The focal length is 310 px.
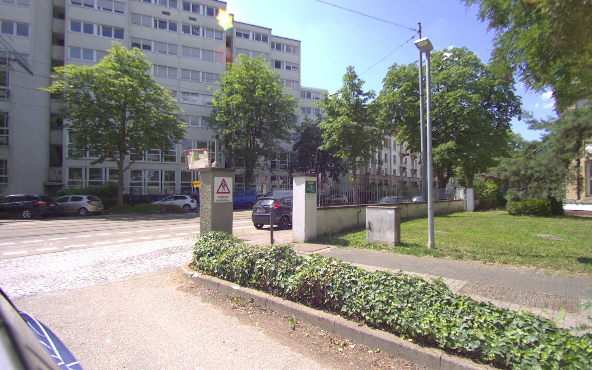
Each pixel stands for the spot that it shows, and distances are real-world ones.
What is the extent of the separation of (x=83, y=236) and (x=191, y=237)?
3.88 m

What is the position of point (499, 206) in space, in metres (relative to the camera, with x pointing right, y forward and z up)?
(18.47, 27.25, -1.92)

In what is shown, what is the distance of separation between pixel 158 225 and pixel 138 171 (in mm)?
23468

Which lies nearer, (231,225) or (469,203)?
(231,225)

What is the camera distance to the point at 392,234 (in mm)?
7411

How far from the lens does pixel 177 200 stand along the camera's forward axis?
26.4 m

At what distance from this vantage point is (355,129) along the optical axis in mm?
18990

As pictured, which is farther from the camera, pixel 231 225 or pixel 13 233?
pixel 13 233

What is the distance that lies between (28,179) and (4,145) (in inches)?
174

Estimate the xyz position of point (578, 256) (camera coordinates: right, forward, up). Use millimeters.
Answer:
(5471, 5859, -1348)

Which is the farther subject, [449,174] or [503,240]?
[449,174]

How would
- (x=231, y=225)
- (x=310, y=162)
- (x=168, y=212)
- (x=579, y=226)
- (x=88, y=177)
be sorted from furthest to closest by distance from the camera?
(x=310, y=162) > (x=88, y=177) > (x=168, y=212) > (x=579, y=226) > (x=231, y=225)

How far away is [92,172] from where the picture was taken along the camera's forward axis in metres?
37.0

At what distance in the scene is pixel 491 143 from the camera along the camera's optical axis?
91.0 feet

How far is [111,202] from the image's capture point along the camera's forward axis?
27534 mm

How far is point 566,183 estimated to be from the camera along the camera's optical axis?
14439mm

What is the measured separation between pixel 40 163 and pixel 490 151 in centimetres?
4401

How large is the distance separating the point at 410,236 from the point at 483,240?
5.90 ft

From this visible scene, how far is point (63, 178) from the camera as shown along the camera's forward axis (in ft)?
103

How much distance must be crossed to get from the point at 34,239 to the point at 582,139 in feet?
73.4

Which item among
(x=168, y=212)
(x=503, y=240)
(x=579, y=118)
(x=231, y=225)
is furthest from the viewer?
(x=168, y=212)

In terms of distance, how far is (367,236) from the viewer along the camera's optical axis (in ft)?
29.3

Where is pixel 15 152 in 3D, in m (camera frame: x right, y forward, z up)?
(-22.12, 24.67, 2.48)
